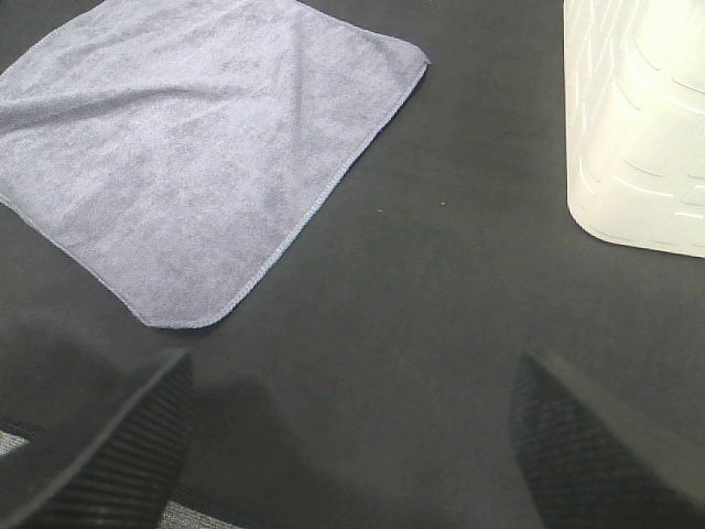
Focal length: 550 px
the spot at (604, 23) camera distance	37.0 cm
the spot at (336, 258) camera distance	38.8 cm
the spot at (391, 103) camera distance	47.5 cm
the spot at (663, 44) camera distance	26.9 cm
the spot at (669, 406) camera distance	33.1 cm
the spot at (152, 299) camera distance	36.9 cm
